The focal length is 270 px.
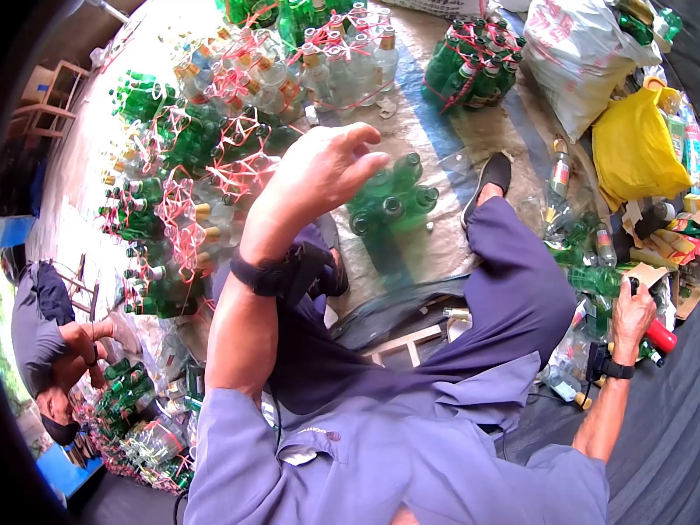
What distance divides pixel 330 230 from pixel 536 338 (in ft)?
1.81

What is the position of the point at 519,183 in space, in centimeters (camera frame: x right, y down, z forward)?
(50.6, -24.7, 67.7)

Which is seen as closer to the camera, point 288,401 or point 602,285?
point 288,401

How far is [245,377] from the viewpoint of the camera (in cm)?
26.7

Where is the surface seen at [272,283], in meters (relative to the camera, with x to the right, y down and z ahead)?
(-0.073, 0.019, 0.246)

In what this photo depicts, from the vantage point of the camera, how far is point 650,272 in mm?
419

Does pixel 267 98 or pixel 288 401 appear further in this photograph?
pixel 267 98

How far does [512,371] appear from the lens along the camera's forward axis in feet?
1.05

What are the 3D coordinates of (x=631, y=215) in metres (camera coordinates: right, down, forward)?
(1.066, -0.188, 0.593)

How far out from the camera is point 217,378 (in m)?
0.26

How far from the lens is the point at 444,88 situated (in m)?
0.57

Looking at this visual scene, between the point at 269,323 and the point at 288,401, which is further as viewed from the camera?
the point at 288,401

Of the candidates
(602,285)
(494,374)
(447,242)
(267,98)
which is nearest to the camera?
(494,374)

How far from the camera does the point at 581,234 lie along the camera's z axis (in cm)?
55.7

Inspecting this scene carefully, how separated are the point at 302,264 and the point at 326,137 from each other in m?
0.13

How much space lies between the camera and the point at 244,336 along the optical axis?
9.96 inches

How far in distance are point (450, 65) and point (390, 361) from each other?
856mm

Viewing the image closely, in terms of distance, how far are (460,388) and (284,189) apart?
36.5 centimetres

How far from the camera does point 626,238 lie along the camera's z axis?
23.81 inches

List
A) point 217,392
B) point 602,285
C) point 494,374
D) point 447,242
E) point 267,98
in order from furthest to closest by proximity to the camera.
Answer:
1. point 447,242
2. point 267,98
3. point 602,285
4. point 494,374
5. point 217,392

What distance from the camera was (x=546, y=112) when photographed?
2.059 feet

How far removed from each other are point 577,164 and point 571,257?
331 millimetres

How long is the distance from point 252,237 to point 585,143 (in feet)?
3.39
